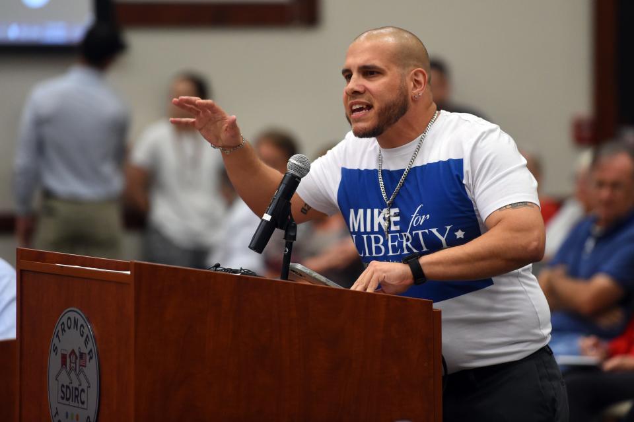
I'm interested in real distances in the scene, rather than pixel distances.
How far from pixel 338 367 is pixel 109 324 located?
49 centimetres

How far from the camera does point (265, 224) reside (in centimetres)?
419

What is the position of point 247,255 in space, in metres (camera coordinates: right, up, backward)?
(-0.35, -0.22, -9.60)

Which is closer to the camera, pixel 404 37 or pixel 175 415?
pixel 175 415

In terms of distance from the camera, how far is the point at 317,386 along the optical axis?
12.7 feet

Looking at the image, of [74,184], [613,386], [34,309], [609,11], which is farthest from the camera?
[609,11]

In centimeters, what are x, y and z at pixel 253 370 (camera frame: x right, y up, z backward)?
(-13, -32, -380)

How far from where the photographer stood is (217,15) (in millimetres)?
11664

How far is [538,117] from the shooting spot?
1244 centimetres

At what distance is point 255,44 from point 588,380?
526 cm

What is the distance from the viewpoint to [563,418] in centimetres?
459

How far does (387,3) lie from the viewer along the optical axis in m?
11.9

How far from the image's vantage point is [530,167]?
10562 millimetres

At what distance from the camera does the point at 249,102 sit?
11867mm

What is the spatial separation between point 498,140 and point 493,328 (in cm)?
44

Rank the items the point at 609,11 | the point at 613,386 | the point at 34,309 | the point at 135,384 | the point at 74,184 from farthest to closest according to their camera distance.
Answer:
1. the point at 609,11
2. the point at 74,184
3. the point at 613,386
4. the point at 34,309
5. the point at 135,384

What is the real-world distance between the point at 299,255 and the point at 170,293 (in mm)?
5541

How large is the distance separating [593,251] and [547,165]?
15.4ft

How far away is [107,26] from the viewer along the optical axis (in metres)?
10.4

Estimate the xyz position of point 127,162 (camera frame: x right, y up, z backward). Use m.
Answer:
(-1.13, 0.29, -11.38)

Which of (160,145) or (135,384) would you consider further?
(160,145)

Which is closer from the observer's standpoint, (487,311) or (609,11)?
(487,311)

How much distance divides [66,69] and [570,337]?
15.3 ft
